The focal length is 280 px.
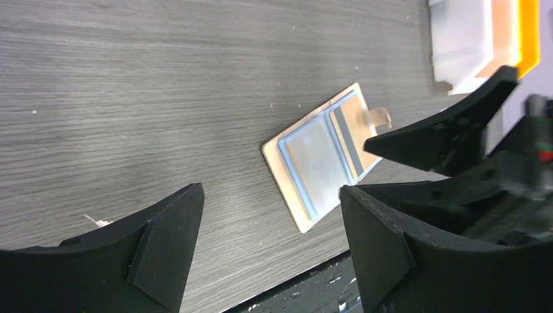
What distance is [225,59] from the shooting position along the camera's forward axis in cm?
24.0

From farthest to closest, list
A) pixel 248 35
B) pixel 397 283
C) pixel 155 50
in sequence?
pixel 248 35, pixel 155 50, pixel 397 283

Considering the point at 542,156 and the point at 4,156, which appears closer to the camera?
the point at 542,156

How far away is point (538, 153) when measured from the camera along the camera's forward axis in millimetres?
136

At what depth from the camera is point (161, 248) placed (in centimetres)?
9.7

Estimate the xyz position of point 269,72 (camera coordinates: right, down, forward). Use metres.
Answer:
(-0.006, -0.080, 0.267)

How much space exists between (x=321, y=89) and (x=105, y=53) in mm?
200

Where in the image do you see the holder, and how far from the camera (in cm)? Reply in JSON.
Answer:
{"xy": [319, 163], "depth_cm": 29.3}

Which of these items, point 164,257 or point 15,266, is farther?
point 164,257

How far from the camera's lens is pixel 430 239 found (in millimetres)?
76

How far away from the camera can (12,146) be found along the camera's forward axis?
163 mm

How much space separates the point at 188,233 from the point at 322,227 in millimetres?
208

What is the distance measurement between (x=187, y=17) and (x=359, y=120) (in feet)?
0.693

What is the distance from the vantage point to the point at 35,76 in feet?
0.555

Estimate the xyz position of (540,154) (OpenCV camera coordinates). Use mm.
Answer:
(129, -1, 136)

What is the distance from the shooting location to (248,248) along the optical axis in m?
0.256

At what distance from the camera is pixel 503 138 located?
168 mm

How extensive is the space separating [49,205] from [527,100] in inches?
12.00
